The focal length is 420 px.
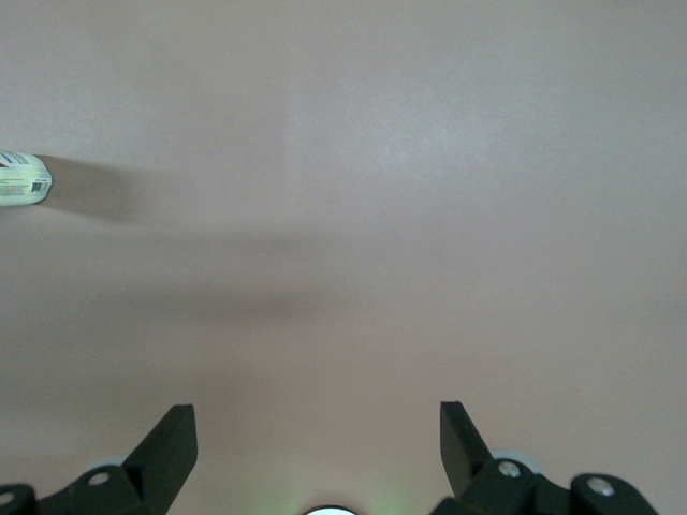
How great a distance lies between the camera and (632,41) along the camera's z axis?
0.566 m

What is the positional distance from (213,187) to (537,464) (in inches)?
26.96

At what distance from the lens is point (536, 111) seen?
0.583m

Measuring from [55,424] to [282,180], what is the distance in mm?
546

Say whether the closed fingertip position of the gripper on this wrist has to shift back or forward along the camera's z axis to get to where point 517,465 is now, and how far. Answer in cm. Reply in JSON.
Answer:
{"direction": "back", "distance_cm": 5.8}

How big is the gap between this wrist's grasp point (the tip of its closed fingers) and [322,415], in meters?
0.543

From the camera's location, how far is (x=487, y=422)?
26.49 inches

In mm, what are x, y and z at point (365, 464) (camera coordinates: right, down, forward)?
(32, 341, 687)

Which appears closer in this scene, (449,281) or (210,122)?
(210,122)

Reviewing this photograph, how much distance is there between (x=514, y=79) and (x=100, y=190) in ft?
2.014

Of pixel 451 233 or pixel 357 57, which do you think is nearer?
pixel 357 57

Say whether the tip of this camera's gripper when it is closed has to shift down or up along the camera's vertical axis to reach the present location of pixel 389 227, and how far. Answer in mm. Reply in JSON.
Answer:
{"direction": "up", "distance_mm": 106}

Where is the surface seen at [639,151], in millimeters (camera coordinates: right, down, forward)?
(423, -155, 593)

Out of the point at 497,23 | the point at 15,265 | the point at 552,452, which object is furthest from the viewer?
the point at 552,452

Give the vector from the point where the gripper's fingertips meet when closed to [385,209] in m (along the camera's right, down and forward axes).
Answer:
(0.069, -0.132, 0.445)

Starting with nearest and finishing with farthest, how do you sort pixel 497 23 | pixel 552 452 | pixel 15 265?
pixel 497 23 < pixel 15 265 < pixel 552 452

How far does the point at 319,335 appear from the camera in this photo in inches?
25.39

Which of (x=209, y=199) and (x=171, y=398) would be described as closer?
(x=209, y=199)

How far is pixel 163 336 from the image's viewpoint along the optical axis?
0.645 meters

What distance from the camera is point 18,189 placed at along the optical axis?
0.538 metres

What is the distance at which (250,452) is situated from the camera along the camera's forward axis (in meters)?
0.683

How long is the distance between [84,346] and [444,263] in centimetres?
57.5

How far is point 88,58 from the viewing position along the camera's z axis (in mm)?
569

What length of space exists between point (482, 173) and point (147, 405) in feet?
2.080

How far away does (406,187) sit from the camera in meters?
0.603

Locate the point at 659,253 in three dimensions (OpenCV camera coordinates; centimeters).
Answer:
(47.3, -0.8, 62.0)

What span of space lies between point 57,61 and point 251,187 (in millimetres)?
314
